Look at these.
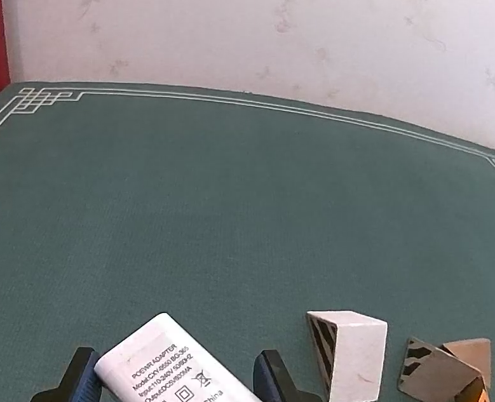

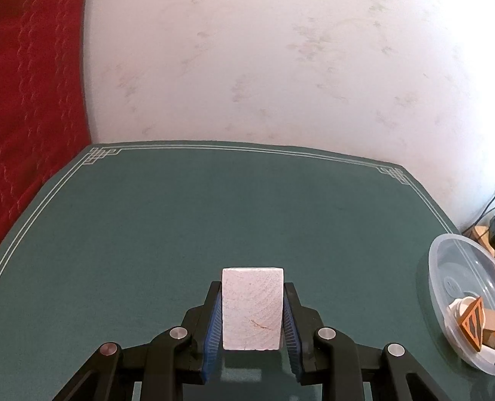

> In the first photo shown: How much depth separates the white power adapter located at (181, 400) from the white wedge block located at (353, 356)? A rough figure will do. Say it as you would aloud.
Eight centimetres
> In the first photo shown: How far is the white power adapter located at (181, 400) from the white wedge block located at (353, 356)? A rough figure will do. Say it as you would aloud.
Eleven centimetres
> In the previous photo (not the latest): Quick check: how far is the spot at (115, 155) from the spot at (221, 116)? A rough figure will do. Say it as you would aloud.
Thirteen centimetres
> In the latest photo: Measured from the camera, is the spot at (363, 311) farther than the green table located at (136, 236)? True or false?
False
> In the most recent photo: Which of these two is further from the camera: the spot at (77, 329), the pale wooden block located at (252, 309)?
The spot at (77, 329)
